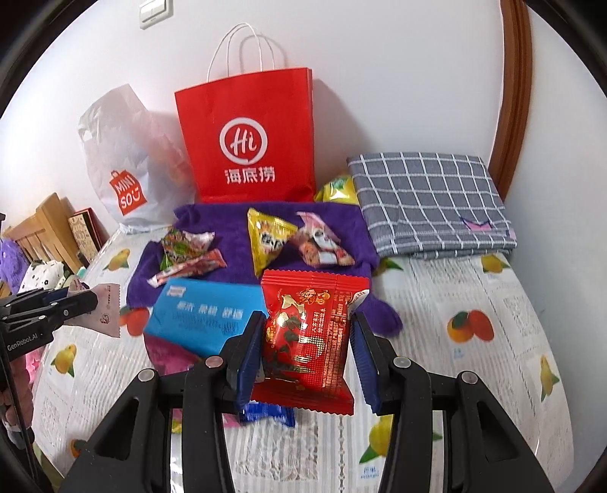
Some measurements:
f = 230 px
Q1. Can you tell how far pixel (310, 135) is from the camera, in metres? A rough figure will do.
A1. 0.34

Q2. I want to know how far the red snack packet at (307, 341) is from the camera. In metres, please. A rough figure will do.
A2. 0.10

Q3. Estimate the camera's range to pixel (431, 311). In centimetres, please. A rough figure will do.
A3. 27

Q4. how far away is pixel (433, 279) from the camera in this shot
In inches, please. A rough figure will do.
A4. 12

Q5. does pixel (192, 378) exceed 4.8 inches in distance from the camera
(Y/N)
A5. N.

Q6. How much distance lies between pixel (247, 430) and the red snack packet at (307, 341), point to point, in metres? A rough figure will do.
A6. 0.17

